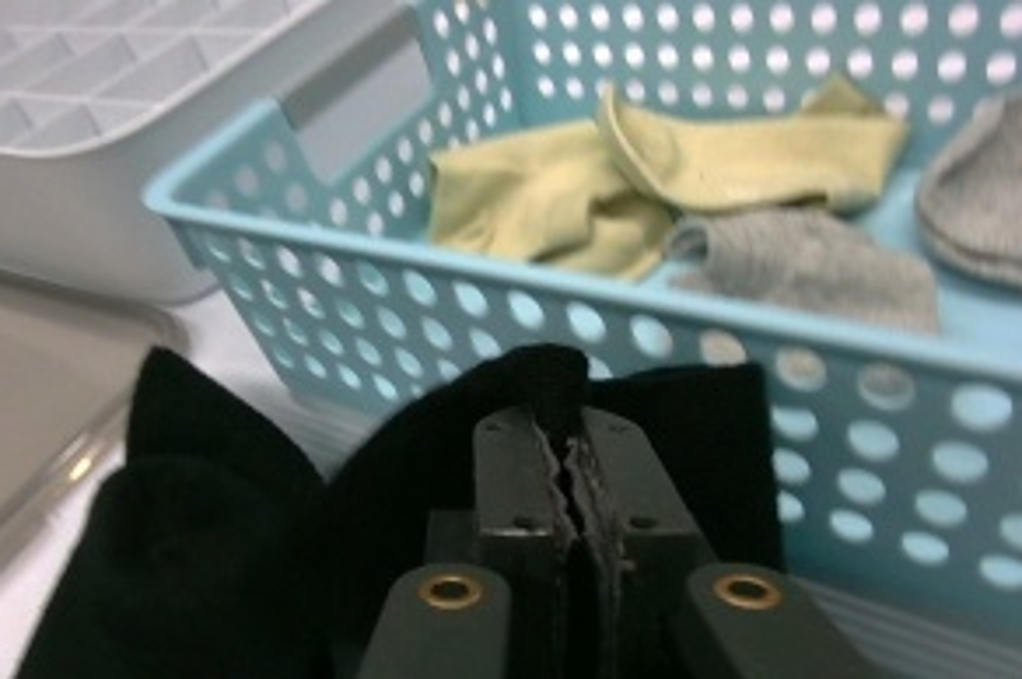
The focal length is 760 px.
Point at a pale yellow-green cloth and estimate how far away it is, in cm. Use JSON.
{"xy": [810, 159], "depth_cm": 28.8}
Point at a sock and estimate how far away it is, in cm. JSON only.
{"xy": [789, 257], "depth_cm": 22.7}
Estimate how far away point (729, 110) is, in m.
0.317
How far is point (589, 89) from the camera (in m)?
0.344
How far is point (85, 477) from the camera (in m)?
0.269
